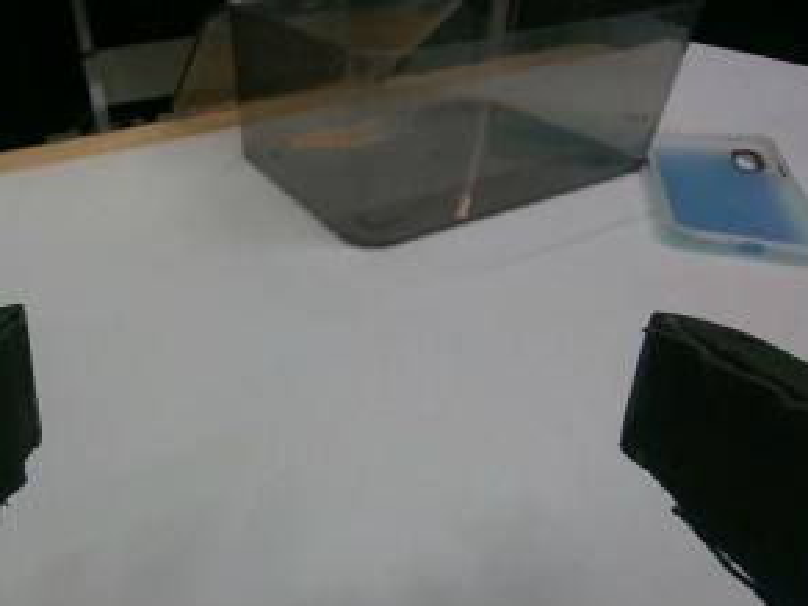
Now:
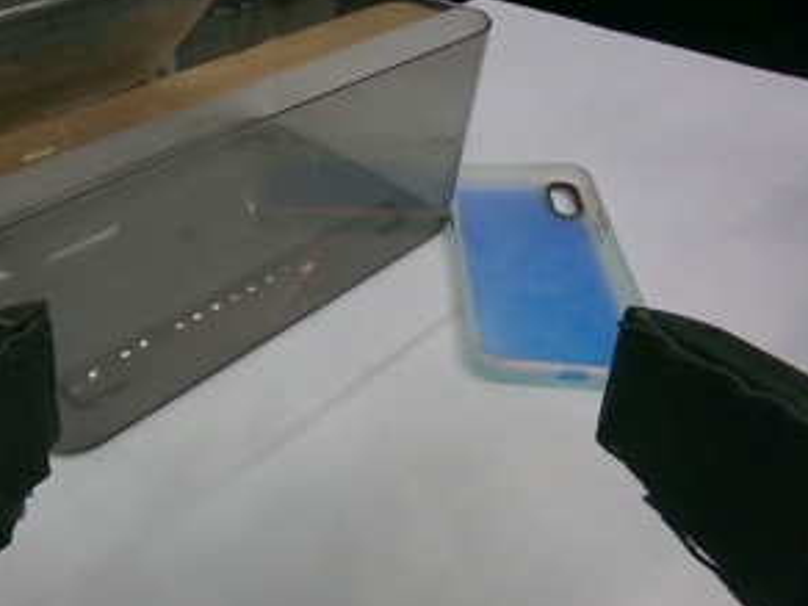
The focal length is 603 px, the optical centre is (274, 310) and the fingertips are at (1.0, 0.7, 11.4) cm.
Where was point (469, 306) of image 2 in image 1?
[662, 209]
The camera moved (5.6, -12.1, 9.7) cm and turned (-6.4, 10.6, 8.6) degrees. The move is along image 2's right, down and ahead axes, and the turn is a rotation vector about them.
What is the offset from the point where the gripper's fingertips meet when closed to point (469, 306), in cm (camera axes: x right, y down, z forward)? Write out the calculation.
Match in image 1: (662, 209)
Lens distortion: small
Without the rotation = (662, 209) rotated by (6.4, -10.6, -8.6) degrees = (506, 105)
Parallax in y = 105 − 306 = -201 px
Pixels from centre = 105 − 310 = -205 px
Depth = (focal length × move down − pixels from centre × move ahead) ÷ parallax = (603 × (-12.1) − (-205) × 9.7) ÷ (-201) = (-7296.3 − (-1988.5)) ÷ (-201) = -5307.8 ÷ (-201) = 26.4 cm
Right of the camera = (x − centre x) × depth ÷ focal length = (469 − 274) × 26.4 ÷ 603 = 8.5 cm
Down from the camera = (y − centre y) × depth ÷ focal length = (306 − 310) × 26.4 ÷ 603 = -0.2 cm
Offset = (right, down, depth) − fingertips = (8.5, -0.2, 26.4) − (1.0, 0.7, 11.4) = (7.5, -0.9, 15.0) cm
Between the fingers? no
